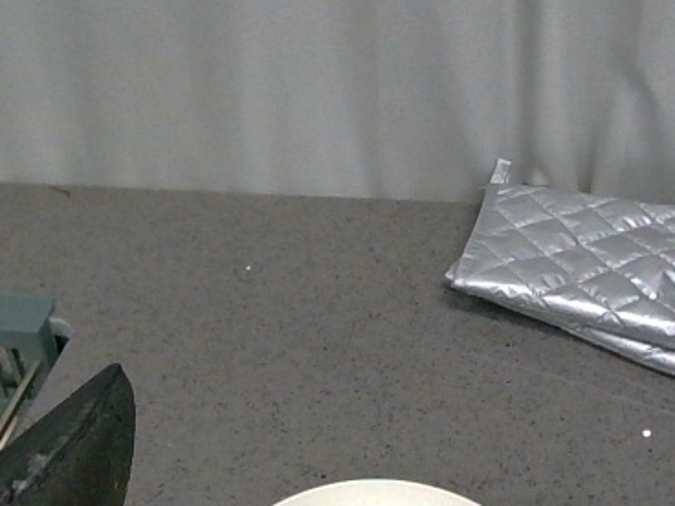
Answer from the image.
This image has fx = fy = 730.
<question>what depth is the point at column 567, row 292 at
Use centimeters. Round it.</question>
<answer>about 49 centimeters</answer>
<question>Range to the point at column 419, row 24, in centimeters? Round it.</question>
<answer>about 57 centimeters</answer>
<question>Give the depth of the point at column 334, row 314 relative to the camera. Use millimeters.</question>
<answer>about 525 millimeters</answer>
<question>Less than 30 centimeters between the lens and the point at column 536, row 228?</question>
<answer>no</answer>
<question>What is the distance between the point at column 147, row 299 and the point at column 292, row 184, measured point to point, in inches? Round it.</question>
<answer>about 7 inches</answer>
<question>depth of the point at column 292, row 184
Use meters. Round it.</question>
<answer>about 0.66 meters</answer>
